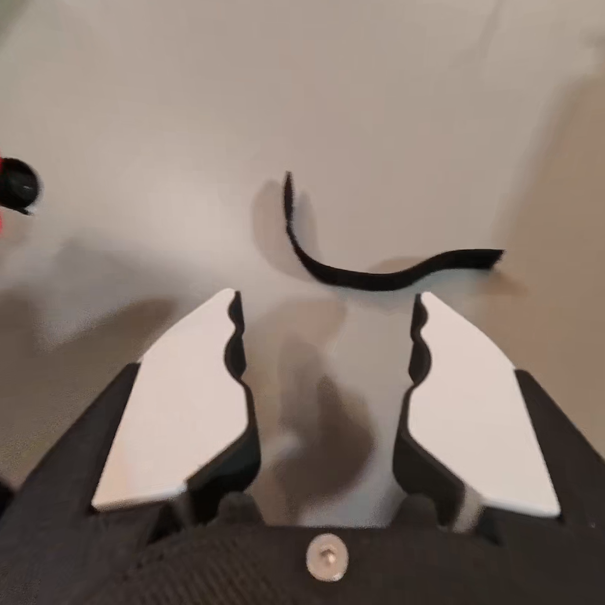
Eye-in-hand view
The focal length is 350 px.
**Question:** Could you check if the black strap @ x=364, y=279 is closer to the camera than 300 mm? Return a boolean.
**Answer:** true

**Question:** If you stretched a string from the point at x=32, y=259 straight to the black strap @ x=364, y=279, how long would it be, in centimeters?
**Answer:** roughly 21.5 cm

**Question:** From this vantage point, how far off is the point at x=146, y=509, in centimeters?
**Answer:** I'd estimate 6.1 cm.

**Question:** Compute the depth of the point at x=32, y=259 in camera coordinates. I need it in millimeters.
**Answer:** Roughly 244 mm from the viewpoint.

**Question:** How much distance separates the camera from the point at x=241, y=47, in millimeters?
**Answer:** 260 mm.

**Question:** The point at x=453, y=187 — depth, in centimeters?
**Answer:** 18.7 cm from the camera.

